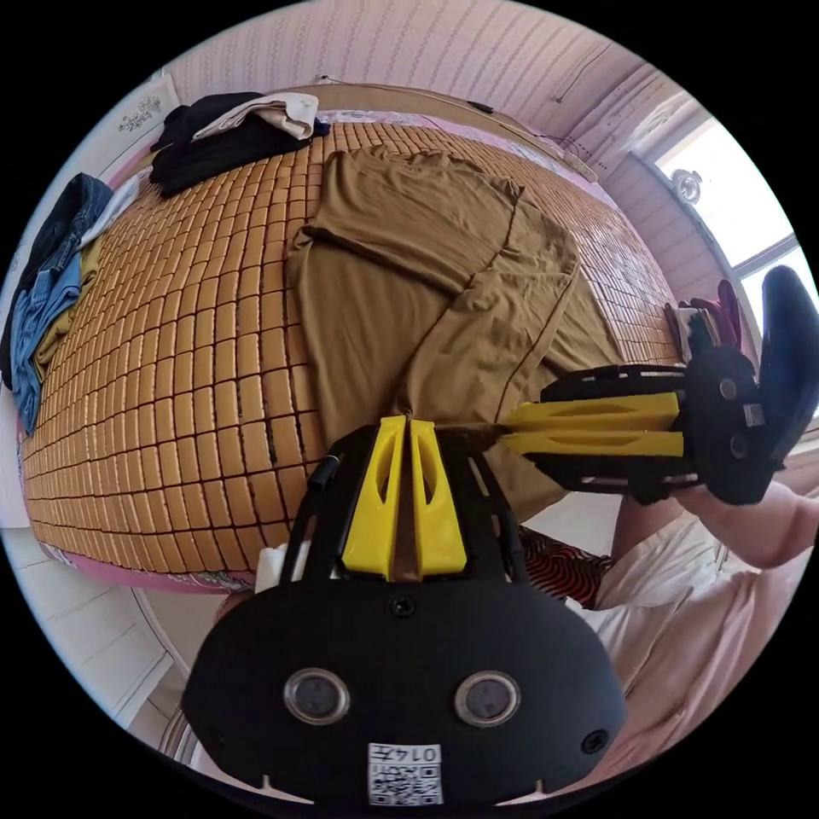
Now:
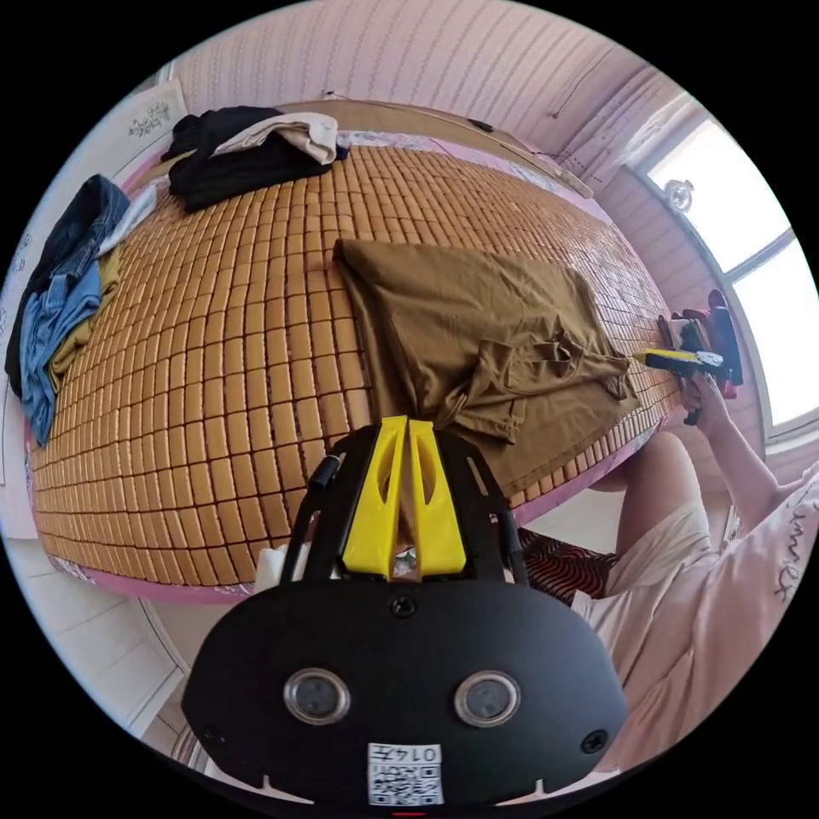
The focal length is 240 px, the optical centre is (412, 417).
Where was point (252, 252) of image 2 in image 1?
[216, 229]
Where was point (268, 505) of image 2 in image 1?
[209, 493]
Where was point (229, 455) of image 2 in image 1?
[175, 440]
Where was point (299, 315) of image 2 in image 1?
[250, 287]
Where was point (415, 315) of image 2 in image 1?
[379, 283]
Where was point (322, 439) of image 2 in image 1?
[262, 423]
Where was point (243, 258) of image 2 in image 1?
[207, 235]
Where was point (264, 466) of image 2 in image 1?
[205, 451]
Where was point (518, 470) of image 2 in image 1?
[496, 465]
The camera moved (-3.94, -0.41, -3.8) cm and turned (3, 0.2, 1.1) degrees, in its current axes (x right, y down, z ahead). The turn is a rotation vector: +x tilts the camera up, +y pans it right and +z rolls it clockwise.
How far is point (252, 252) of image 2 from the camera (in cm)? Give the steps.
Same point in image 1: (216, 229)
Lens distortion: too large to triangulate
Depth ~ 23.0 cm
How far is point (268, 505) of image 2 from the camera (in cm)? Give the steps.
Same point in image 1: (209, 493)
Lens distortion: too large to triangulate
Depth ~ 18.5 cm
